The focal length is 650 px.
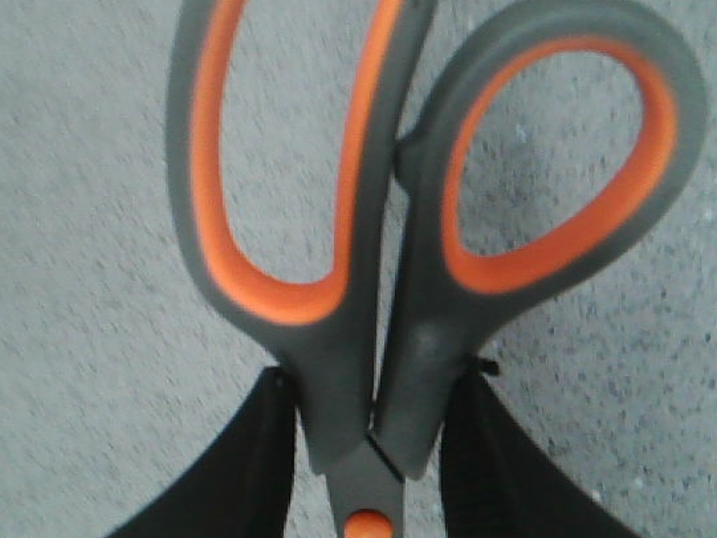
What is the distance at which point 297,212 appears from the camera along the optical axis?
32.4 cm

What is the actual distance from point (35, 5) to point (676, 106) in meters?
0.403

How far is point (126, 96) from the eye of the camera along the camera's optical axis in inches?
14.36

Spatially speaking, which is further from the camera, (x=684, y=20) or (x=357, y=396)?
(x=684, y=20)

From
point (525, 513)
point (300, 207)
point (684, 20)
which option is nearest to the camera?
point (525, 513)

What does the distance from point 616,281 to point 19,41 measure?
366 mm

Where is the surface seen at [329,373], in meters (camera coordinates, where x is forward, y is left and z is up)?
(0.113, 0.005, -0.018)

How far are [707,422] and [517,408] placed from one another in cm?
7.2

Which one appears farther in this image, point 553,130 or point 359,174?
point 553,130

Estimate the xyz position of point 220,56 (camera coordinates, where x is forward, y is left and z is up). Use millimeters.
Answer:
(98, 21, 32)

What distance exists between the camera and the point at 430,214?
0.101 meters

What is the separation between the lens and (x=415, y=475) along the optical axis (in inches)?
4.89

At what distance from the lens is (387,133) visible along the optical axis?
100 mm

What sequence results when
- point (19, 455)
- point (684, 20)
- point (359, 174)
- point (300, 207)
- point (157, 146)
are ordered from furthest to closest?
point (19, 455) → point (157, 146) → point (300, 207) → point (684, 20) → point (359, 174)

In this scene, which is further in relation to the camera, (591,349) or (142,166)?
(142,166)

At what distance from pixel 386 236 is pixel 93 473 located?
0.223m

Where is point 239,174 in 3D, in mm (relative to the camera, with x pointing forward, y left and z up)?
(337, 62, 49)

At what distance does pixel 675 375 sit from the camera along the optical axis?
257mm

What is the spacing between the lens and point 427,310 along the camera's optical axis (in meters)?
0.108

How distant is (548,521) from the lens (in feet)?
0.236

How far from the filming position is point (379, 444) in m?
0.119

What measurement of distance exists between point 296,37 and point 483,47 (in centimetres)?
24.7

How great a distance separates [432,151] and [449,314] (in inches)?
1.08
